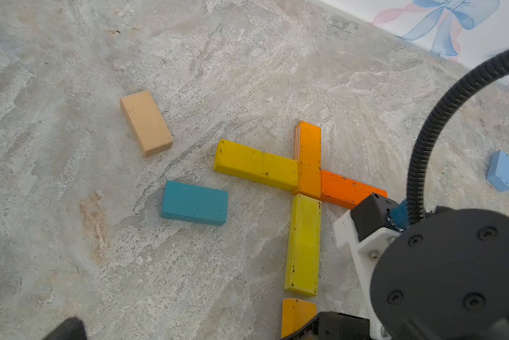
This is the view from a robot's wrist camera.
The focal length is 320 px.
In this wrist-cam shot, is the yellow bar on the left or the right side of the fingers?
Right.
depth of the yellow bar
33.3 centimeters.
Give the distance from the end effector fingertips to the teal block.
20.3 centimeters.
